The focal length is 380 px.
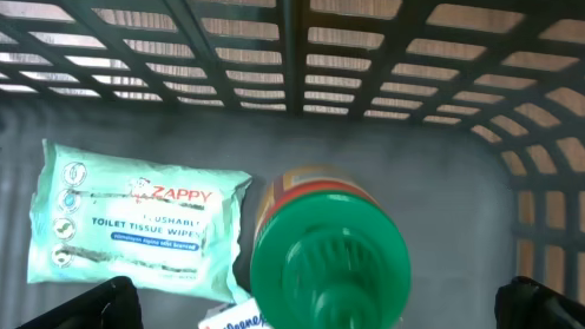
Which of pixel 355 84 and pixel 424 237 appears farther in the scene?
pixel 424 237

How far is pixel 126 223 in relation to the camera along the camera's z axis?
219 mm

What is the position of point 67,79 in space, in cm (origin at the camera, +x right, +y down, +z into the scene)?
(-11.4, -4.3, 20.4)

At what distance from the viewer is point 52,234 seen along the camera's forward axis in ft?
0.734

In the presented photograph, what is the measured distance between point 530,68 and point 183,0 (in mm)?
124

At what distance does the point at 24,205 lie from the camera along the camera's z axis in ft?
0.821

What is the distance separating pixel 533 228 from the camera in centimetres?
21.0

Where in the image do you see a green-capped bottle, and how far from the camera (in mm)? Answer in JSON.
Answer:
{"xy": [329, 270], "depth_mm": 83}

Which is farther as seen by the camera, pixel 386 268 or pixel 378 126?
pixel 378 126

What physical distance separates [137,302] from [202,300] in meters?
0.154

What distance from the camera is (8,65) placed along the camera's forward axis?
0.191m

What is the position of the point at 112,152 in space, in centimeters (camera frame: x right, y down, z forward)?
(-11.1, -0.7, 24.8)

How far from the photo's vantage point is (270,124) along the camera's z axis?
24.0 centimetres

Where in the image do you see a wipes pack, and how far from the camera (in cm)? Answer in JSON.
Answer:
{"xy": [135, 226], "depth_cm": 21.8}

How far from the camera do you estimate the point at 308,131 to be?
0.785 feet

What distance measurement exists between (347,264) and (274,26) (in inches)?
3.25

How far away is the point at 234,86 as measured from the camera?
192mm

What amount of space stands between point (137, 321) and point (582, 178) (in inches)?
7.71

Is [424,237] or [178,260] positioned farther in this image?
[424,237]
